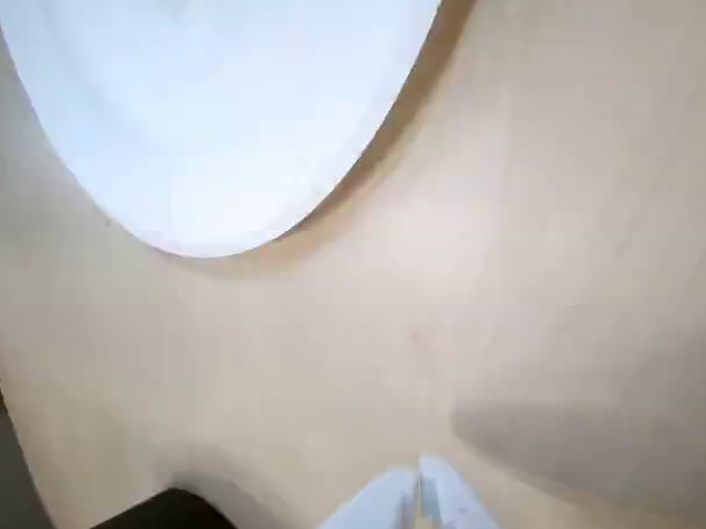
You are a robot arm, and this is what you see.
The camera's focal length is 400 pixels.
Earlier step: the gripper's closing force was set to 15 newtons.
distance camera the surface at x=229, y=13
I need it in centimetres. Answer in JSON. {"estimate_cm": 10.2}
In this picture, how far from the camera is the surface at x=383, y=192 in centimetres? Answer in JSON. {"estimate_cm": 8.8}
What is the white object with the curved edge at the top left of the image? Apparently a white plate.
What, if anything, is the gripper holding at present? The gripper does not appear to be holding anything.
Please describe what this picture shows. The picture shows a close view of a pale, wood-toned surface with part of a rounded white object resembling a plate at the upper left, white gripper tips at the bottom edge, and a dark object at the lower left.
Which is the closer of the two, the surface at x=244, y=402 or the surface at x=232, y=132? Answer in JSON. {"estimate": "surface at x=232, y=132"}
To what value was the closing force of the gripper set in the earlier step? The closing force was set to 15 newtons.
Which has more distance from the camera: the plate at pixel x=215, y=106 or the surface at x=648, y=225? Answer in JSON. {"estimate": "plate at pixel x=215, y=106"}
